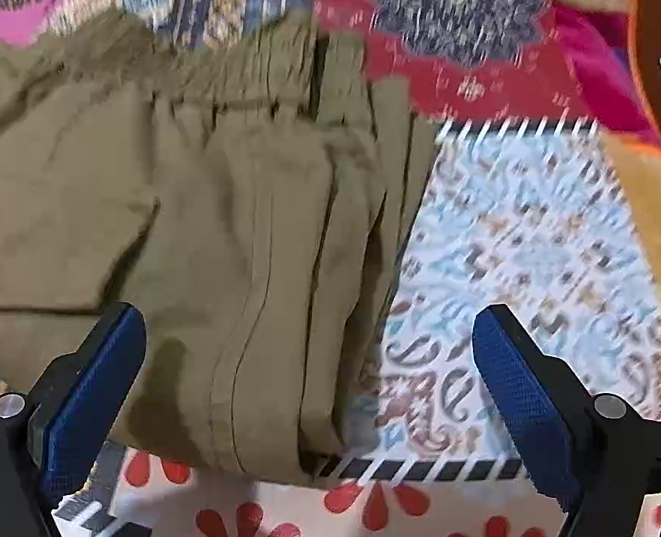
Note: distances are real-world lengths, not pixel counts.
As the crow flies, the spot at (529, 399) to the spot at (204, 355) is 9cm.
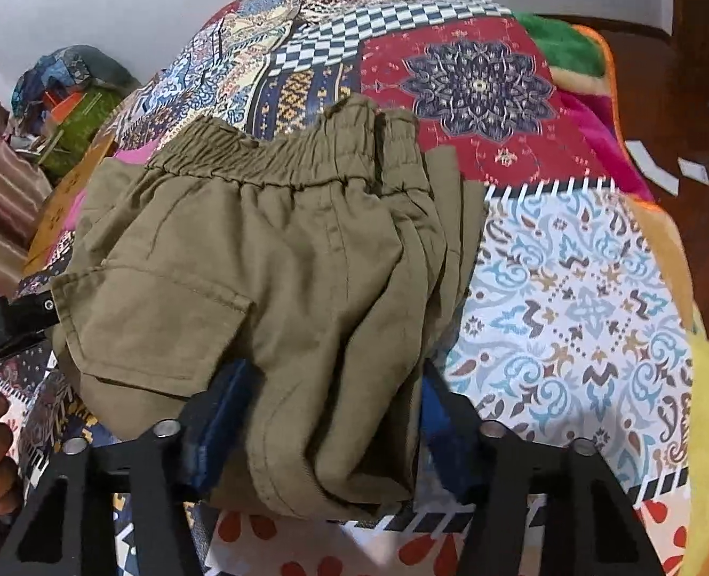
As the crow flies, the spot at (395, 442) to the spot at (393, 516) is 3cm.
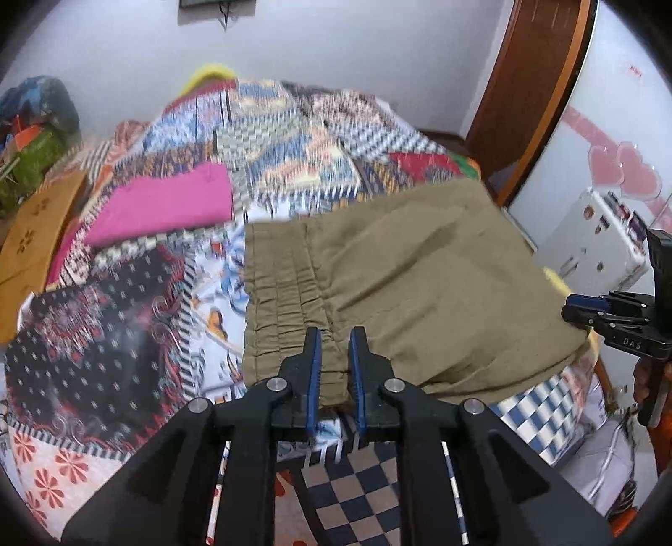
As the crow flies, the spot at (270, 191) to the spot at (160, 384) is 25cm.
